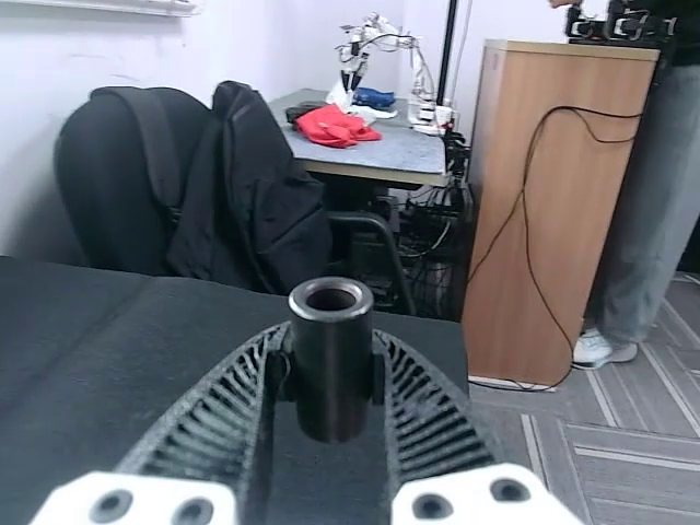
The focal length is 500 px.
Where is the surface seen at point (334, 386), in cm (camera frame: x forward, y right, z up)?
(11.9, -0.3, -3.2)

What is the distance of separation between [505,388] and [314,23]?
1.624 m

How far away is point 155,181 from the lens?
701 millimetres

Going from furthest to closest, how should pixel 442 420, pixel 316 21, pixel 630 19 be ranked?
pixel 316 21
pixel 630 19
pixel 442 420

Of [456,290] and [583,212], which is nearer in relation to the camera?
[583,212]

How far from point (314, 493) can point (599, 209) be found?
108.5cm

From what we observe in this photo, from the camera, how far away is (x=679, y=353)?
5.410 ft

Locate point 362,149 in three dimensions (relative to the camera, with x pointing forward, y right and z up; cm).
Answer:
(126.0, 4.4, 26.9)

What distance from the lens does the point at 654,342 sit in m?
1.702

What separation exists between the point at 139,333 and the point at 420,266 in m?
1.328

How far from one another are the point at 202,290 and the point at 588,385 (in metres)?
1.305

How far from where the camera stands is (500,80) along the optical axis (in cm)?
111.3

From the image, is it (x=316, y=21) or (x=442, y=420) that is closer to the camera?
(x=442, y=420)

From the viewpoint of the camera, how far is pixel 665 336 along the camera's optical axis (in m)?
1.742

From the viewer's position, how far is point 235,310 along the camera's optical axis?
1.809 feet

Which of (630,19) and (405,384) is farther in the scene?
(630,19)

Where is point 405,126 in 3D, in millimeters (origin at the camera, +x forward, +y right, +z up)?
(1597, 193, 414)

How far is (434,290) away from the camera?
175.6 centimetres

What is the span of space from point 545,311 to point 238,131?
95.0cm

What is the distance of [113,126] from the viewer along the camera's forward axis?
65.0cm

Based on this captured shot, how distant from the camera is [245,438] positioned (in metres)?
0.090

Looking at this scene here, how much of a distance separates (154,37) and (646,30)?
1.073 meters

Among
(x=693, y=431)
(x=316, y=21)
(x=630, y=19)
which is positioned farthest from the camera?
(x=316, y=21)
